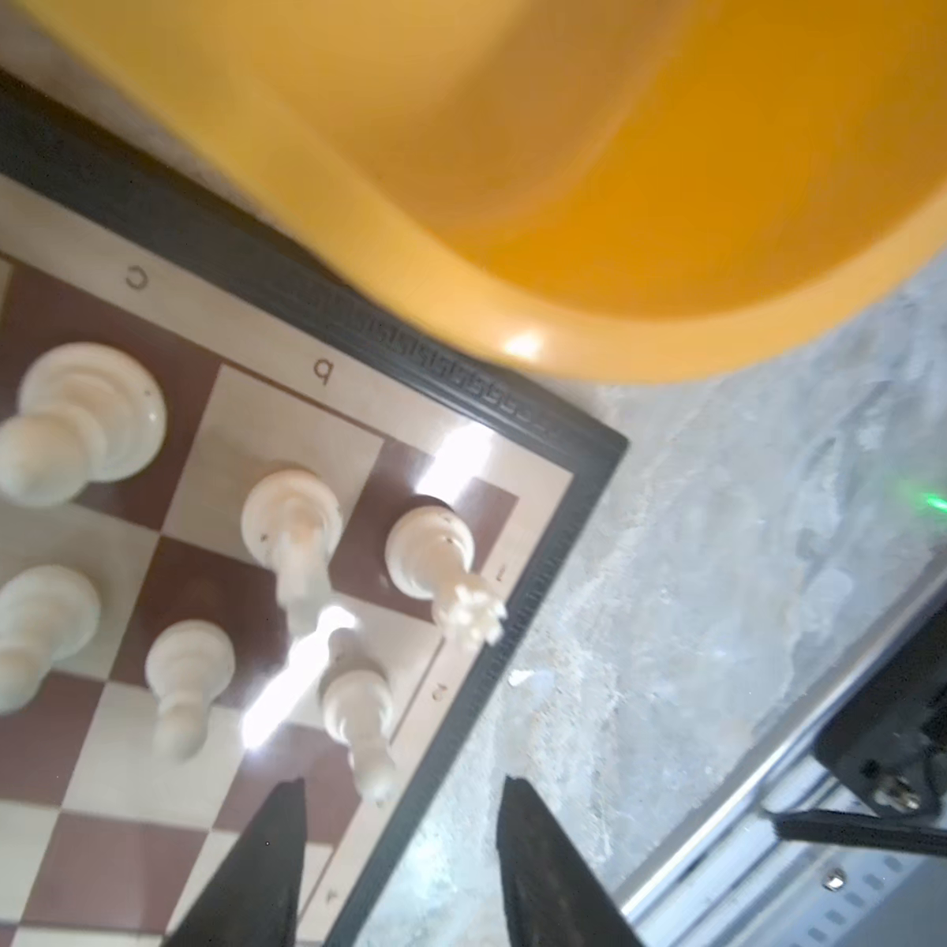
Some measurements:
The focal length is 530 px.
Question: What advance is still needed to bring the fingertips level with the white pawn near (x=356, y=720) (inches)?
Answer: 0.7 in

